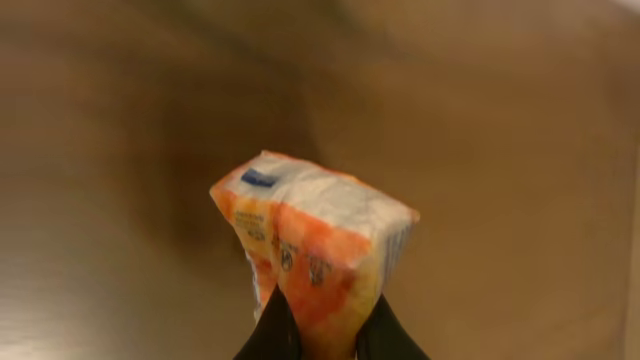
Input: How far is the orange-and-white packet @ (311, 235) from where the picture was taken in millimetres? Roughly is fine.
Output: 70
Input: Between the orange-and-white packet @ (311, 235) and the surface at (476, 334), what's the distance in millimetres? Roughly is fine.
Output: 217
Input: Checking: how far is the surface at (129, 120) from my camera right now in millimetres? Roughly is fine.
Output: 115
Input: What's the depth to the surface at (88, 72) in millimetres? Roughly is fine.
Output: 108
